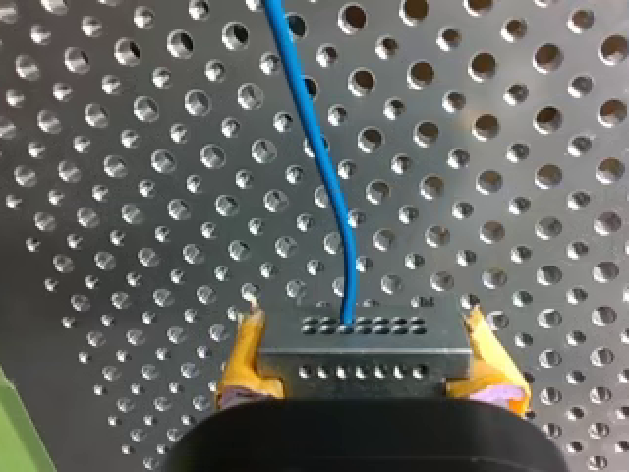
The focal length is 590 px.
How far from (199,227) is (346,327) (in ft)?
0.437

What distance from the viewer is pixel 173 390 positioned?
28.8 cm

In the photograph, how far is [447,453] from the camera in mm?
78

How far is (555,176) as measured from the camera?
20.6 cm

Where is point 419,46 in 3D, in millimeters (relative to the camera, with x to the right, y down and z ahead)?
(34, -62, 193)

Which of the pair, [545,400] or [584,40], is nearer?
[584,40]

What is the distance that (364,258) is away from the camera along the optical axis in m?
0.236

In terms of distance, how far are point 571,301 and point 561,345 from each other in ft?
0.068

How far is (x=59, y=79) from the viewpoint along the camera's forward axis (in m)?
0.224

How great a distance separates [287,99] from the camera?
0.210 metres

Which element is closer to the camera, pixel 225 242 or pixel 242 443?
pixel 242 443

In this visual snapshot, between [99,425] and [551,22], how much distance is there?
0.276 meters

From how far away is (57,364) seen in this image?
0.293 m

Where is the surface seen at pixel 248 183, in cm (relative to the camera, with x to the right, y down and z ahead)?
(-2.5, -2.0, 23.0)

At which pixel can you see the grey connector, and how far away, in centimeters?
(368,356), 11.3 centimeters

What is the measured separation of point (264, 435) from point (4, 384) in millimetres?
277

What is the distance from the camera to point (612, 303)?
221 mm

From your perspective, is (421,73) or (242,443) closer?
(242,443)

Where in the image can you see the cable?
[315,148]
